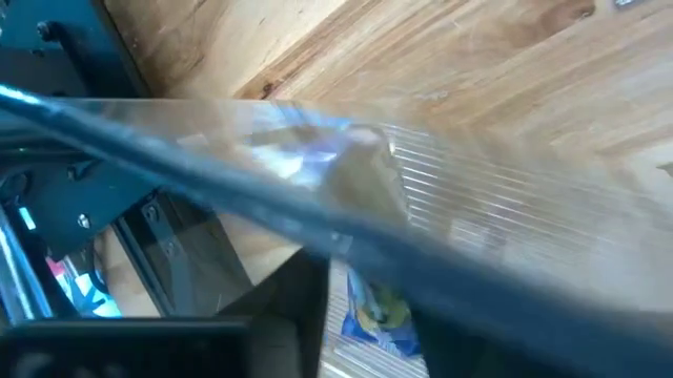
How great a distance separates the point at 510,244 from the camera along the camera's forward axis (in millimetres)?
119

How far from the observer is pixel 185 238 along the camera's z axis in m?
0.18

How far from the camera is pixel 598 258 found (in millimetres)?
108

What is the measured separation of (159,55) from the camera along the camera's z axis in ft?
0.59

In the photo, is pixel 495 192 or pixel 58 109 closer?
pixel 495 192

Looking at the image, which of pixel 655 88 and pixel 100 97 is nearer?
pixel 655 88

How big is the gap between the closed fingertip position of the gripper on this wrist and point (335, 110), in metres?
0.06

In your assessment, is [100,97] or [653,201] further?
[100,97]

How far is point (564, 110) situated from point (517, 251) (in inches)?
1.92

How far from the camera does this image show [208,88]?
170mm

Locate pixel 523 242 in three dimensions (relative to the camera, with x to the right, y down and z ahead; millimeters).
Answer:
(64, 17, 117)

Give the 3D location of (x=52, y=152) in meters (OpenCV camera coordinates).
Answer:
(-0.141, -0.019, 0.166)

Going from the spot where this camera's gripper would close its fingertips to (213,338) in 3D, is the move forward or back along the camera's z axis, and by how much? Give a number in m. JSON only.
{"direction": "back", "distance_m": 0.075}

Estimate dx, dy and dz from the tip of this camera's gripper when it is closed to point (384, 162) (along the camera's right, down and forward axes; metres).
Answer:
(0.007, -0.031, 0.022)

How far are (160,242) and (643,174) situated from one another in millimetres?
204

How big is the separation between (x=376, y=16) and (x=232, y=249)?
142 mm

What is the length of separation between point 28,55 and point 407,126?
162 mm

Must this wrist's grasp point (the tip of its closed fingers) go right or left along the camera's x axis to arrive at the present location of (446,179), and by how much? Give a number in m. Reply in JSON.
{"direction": "right", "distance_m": 0.029}

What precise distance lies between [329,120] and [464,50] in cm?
5.7

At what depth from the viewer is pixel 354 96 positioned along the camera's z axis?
0.13 m

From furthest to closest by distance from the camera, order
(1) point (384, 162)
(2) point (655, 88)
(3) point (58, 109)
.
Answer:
(3) point (58, 109), (1) point (384, 162), (2) point (655, 88)

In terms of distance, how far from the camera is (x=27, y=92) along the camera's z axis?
0.14 m

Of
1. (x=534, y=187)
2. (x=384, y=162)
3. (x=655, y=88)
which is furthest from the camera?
(x=384, y=162)

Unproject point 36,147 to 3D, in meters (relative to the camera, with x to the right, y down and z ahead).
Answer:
(-0.141, -0.021, 0.157)

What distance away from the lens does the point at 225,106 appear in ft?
0.55

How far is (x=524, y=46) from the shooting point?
0.335ft
